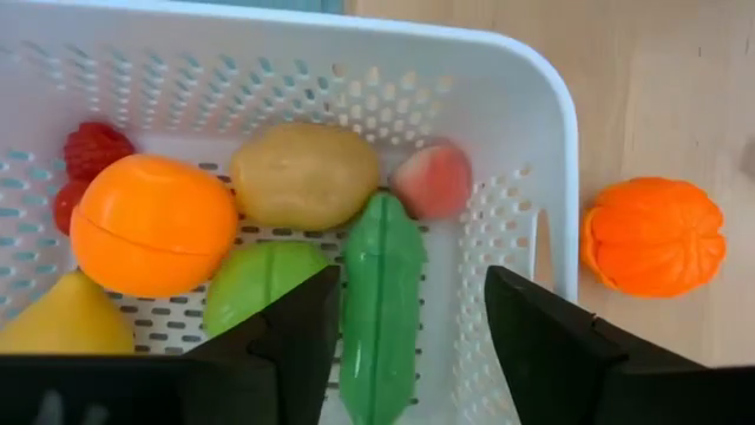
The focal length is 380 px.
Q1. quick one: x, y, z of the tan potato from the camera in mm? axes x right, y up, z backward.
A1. -28, 16, -139

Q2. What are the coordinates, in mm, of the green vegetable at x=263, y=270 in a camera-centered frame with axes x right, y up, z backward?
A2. -42, -19, -135

